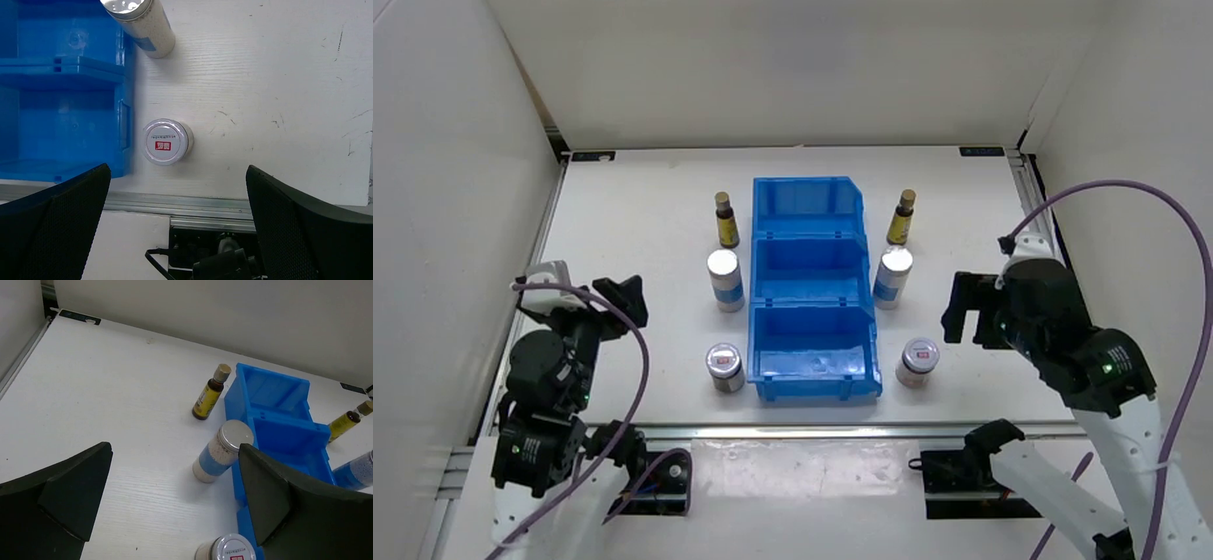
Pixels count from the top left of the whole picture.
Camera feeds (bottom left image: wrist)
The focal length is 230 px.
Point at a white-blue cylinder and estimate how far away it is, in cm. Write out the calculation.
Position in the image: (221, 451)
Edge pixels: (210, 440), (233, 462)
Size in pixels = sqrt((233 - 210)^2 + (462 - 440)^2) = 32 px
Actual size ≈ 5.3 cm
Depth = focal length * actual size / size in pixels = 230 * 5.3 / 32 = 38.1 cm
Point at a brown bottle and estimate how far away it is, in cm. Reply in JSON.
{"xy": [209, 394], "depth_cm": 49.4}
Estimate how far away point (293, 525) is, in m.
0.075
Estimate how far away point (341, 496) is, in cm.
6.2
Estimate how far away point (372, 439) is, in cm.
70.2
